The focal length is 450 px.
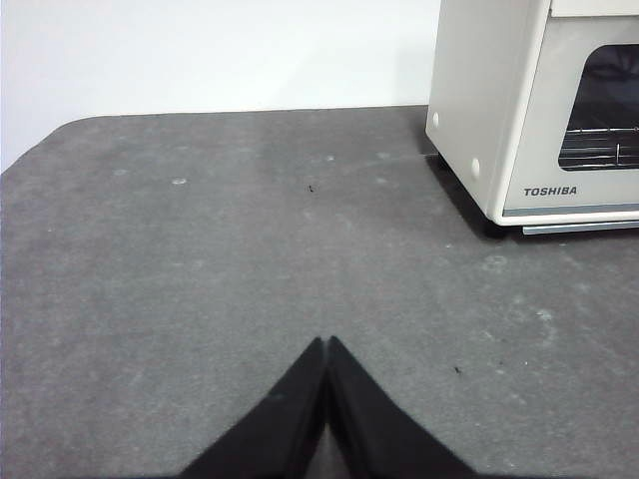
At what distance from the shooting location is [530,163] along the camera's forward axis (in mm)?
333

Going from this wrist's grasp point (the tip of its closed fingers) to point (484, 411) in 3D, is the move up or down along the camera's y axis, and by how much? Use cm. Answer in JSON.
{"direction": "down", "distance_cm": 6.3}

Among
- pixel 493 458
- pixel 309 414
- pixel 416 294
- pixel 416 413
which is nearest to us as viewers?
pixel 309 414

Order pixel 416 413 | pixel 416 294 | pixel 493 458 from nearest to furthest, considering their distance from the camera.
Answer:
1. pixel 493 458
2. pixel 416 413
3. pixel 416 294

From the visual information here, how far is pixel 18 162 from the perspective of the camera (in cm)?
54.9

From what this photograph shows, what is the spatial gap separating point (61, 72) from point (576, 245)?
2.312ft

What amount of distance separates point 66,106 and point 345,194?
49.5cm

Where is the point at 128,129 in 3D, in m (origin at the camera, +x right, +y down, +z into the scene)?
(-0.281, -0.157, 0.644)

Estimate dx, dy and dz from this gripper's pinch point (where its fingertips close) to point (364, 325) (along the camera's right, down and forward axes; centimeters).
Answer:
(2.4, 2.8, 17.9)

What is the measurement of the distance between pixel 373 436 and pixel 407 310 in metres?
0.25

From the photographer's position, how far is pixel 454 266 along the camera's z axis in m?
0.36

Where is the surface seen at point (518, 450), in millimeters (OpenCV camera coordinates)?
(95, 105, 227)

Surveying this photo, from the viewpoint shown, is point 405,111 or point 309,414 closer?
point 309,414

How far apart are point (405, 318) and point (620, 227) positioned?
0.678ft

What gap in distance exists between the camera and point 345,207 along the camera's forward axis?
1.453 ft

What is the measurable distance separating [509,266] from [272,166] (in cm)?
29.1

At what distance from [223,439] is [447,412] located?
0.651 ft

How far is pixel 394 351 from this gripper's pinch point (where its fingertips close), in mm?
169

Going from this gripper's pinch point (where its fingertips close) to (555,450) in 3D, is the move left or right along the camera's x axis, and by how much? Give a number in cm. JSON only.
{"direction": "right", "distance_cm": 11.3}

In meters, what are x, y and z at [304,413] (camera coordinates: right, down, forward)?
(-0.004, 0.033, 0.085)

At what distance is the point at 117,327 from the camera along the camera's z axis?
303mm

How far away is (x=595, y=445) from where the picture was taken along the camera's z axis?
0.752ft

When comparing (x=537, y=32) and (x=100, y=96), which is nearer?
(x=537, y=32)

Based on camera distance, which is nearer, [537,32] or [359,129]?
[537,32]

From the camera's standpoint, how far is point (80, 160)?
1.811 feet

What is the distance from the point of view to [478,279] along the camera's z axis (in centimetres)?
34.2

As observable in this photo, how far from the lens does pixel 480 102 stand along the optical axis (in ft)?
1.19
